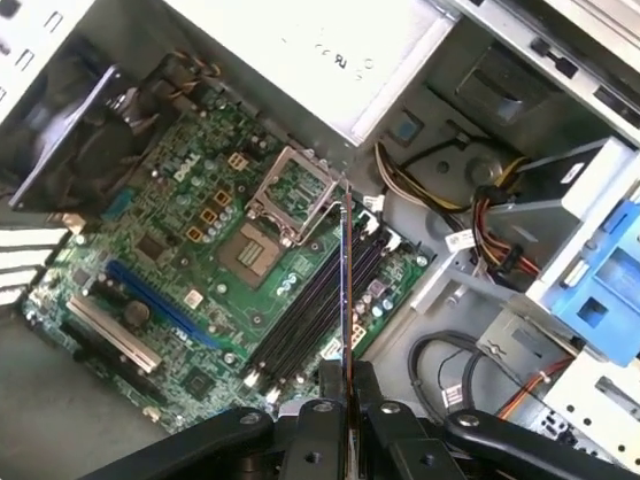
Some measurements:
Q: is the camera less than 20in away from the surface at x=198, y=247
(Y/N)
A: Y.
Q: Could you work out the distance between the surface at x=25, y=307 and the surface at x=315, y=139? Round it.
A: My estimate is 11in.
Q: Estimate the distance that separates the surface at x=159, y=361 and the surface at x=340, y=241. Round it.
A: Around 7in, point to point.
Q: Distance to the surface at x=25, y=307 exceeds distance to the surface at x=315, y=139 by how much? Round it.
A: Estimated 3in.
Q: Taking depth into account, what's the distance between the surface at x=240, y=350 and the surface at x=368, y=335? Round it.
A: Close to 4in.
